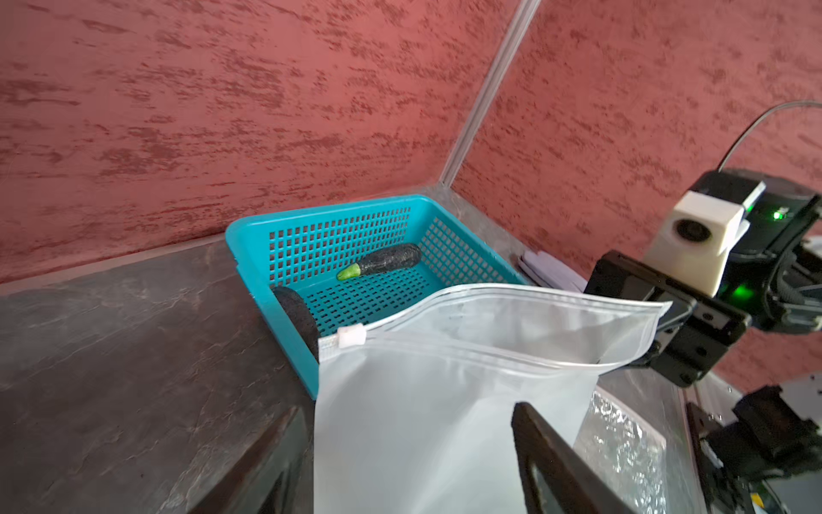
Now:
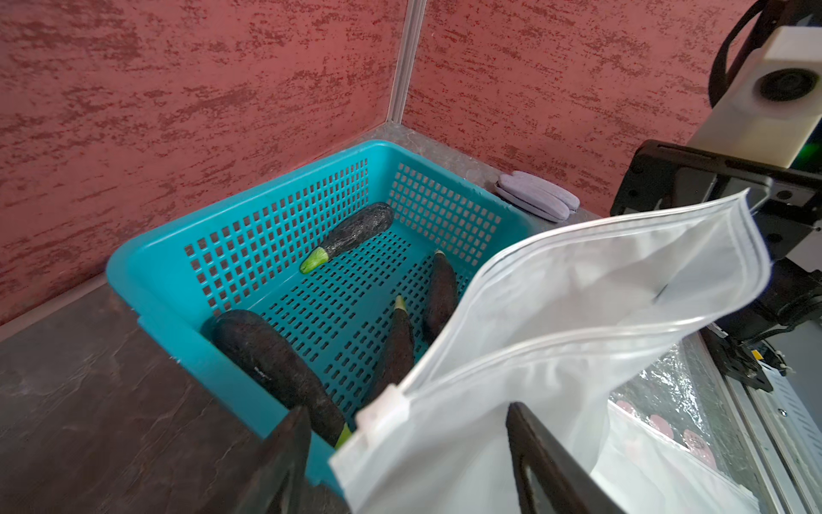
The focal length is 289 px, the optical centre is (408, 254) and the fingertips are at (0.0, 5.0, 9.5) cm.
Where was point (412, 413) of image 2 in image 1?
[367, 344]
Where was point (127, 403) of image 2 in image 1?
[198, 327]
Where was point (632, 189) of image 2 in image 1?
[597, 285]
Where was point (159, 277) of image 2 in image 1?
[251, 246]
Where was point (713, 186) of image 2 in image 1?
[650, 295]
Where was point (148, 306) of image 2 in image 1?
[243, 260]
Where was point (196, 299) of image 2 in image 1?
[264, 270]
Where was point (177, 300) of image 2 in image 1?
[257, 264]
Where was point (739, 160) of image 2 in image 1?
[677, 282]
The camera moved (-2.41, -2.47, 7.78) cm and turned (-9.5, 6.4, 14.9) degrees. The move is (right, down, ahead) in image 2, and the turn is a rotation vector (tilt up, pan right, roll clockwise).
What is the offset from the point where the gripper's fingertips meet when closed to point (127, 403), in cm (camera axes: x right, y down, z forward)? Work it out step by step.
Match in image 1: (198, 327)
Lens distortion: small
Without the rotation = (198, 327) rotated by (9.5, -6.4, -14.9) degrees = (177, 340)
Shift in y = 340 − 403 = -63 px
Pixels from centre = 340 − 254 = 86 px
Depth = (focal length × move down − pixels from centre × move ahead) ÷ shift = (289 × (-2.47) − 86 × 7.78) ÷ (-63) = (-713.83 − 669.08) ÷ (-63) = -1382.91 ÷ (-63) = 22.0 cm
Right of the camera ≈ -21.4 cm
Down from the camera ≈ 10.6 cm
From the fingertips = (right, down, depth) − fingertips = (-21.4, 10.6, 22.0) − (0.0, 5.0, 9.5) = (-21.4, 5.6, 12.5) cm
Would closing now pinch that exact spot? no
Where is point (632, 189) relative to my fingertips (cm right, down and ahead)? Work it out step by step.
Match in image 1: (597, 285)
Lens distortion: small
Without the rotation = (597, 285) rotated by (9.5, -6.4, -14.9) degrees = (551, 194)
Shift in x = 551 − 632 = -81 px
Pixels from centre = 551 − 408 = 143 px
Depth = (focal length × move right − pixels from centre × move ahead) ÷ shift = (289 × (-2.41) − 143 × 7.78) ÷ (-81) = (-696.49 − 1112.54) ÷ (-81) = -1809.03 ÷ (-81) = 22.3 cm
Right of the camera ≈ 17.4 cm
Down from the camera ≈ -4.7 cm
From the fingertips = (right, down, depth) − fingertips = (17.4, -4.7, 22.3) − (0.0, 5.0, 9.5) = (17.4, -9.7, 12.8) cm
Would closing now pinch that exact spot? no
